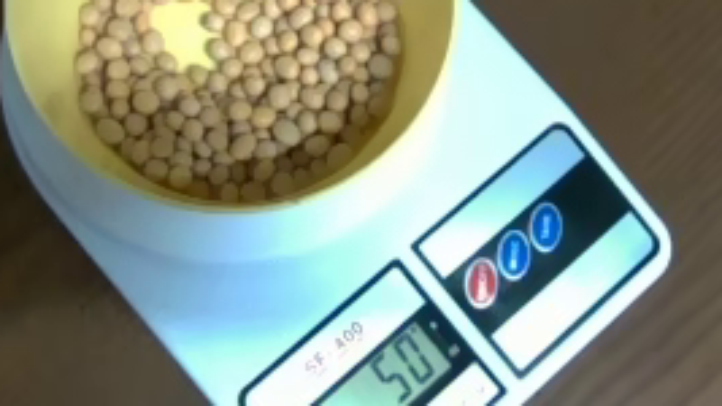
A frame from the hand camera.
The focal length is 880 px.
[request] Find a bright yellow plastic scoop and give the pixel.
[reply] No bright yellow plastic scoop in view, so I can't say.
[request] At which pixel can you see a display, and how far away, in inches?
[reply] (x=382, y=374), 10.8 inches
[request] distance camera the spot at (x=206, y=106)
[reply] The depth is 10.0 inches.
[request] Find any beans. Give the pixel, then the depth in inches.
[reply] (x=271, y=47), 10.4 inches
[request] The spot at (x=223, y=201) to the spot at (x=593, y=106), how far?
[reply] Roughly 5.8 inches.
